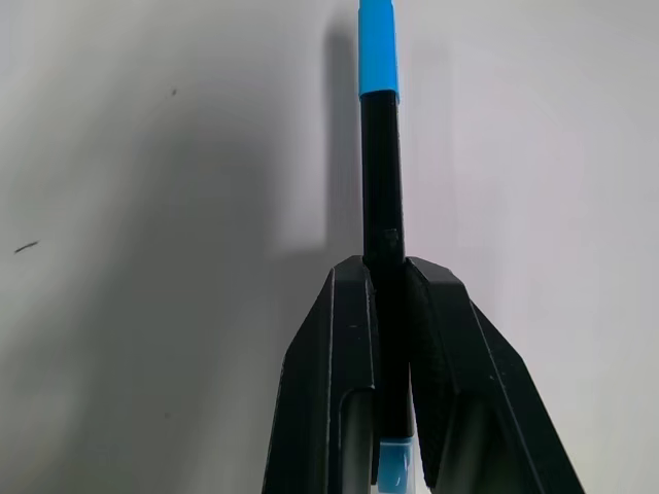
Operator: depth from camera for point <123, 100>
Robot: 131 millimeters
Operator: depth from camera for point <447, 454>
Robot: 64 millimeters
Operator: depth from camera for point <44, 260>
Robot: 113 millimeters
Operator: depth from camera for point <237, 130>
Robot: 133 millimeters
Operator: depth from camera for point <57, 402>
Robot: 103 millimeters
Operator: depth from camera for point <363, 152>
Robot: 100 millimeters
